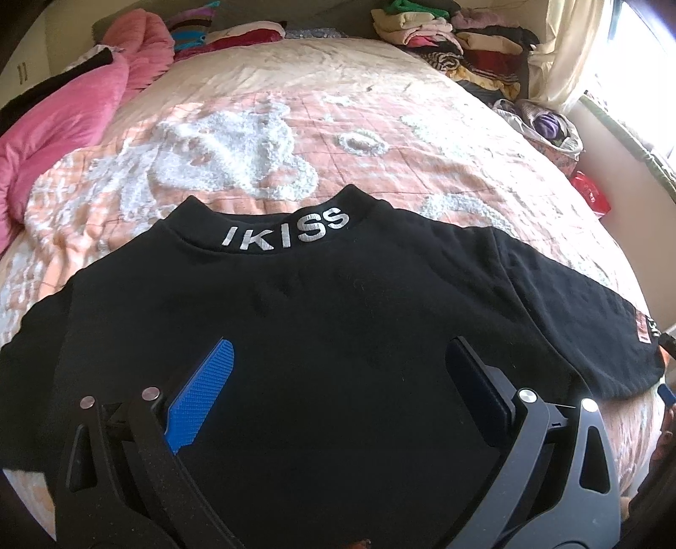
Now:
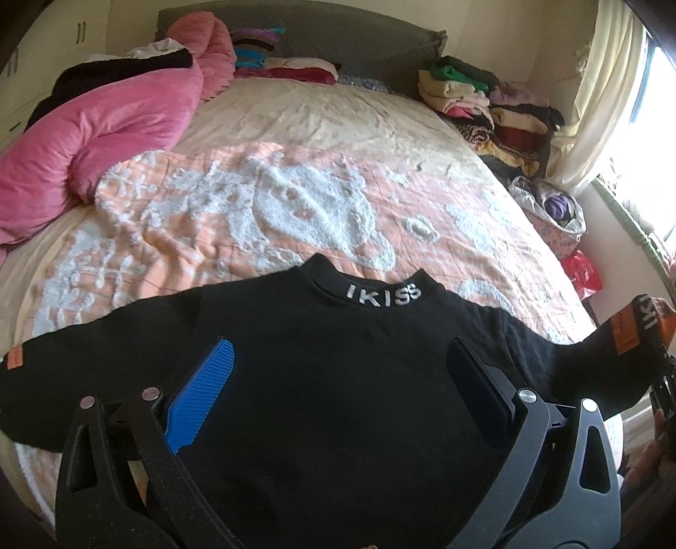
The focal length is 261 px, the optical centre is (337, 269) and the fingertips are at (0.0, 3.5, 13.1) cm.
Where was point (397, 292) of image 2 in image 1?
[300, 223]
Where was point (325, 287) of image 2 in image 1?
[193, 239]
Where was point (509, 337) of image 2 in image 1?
[513, 270]
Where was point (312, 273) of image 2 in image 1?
[178, 225]
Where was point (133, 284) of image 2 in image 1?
[38, 290]
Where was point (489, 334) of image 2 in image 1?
[479, 268]
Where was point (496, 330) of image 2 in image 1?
[491, 261]
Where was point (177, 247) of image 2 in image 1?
[67, 238]
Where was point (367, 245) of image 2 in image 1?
[276, 173]
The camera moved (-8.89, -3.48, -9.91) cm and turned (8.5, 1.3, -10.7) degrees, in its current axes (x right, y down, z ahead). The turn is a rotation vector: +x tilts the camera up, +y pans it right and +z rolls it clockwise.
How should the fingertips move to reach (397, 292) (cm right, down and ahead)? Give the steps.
Same point in image 1: (300, 223)
Lens distortion: small
Without the rotation = (300, 223) rotated by (-8.5, -1.3, 10.7) degrees = (300, 255)
Parallax in x = 300 − 397 = -97 px
Pixels from centre = 300 − 337 = -37 px
Depth = (focal length × move right − pixels from centre × move ahead) / parallax = (261 × (-8.89) − (-37) × (-9.91)) / (-97) = (-2320.29 − 366.67) / (-97) = -2686.96 / (-97) = 27.7 cm
Right of the camera = (x − centre x) × depth / focal length = (397 − 337) × 27.7 / 261 = 6.4 cm
Down from the camera = (y − centre y) × depth / focal length = (292 − 269) × 27.7 / 261 = 2.4 cm
From the fingertips = (right, down, depth) − fingertips = (6.4, 2.4, 27.7) − (0.0, 3.5, 13.1) = (6.4, -1.1, 14.6) cm
If I closed now, would that point be between the fingertips? no
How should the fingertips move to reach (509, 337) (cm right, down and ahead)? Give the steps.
Same point in image 1: (513, 270)
Lens distortion: too large to triangulate
Depth by eye ≈ 26.9 cm
Right of the camera ≈ 21.7 cm
Down from the camera ≈ 8.6 cm
From the fingertips = (right, down, depth) − fingertips = (21.7, 8.6, 26.9) − (0.0, 3.5, 13.1) = (21.7, 5.1, 13.8) cm
If I closed now, would that point be between the fingertips? no
